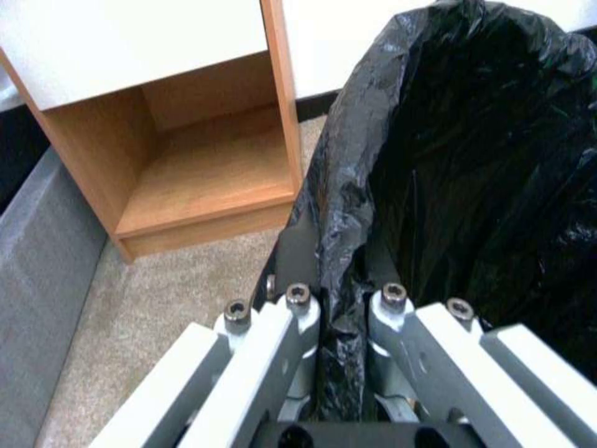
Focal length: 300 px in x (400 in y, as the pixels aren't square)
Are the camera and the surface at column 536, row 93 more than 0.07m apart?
Yes
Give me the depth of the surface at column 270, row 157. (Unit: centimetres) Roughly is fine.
The surface at column 270, row 157 sits 66cm from the camera.
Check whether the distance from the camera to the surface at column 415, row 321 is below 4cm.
No
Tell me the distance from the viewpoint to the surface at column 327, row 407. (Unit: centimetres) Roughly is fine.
The surface at column 327, row 407 appears at a camera distance of 9cm.
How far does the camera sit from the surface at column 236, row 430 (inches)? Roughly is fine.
Measured from the camera, the surface at column 236, row 430 is 2in away.
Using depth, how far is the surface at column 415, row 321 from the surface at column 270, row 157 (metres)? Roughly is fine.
The distance of the surface at column 415, row 321 from the surface at column 270, row 157 is about 0.60m.
